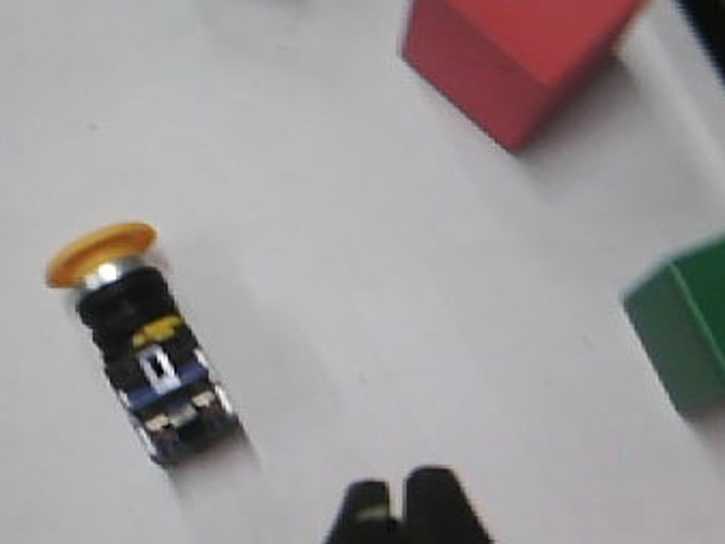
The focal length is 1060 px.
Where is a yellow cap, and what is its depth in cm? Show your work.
Position in the image: (108, 244)
Edges: (46, 276), (151, 225)
Size in pixels = √((151 − 46)² + (276 − 225)²) = 117 px
True size ≈ 3.6 cm
Distance from the camera = focal length × true size / size in pixels = 1060 × 3.6 / 117 = 32.6 cm
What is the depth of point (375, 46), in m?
0.400
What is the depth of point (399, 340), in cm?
37.1
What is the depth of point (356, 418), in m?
0.362
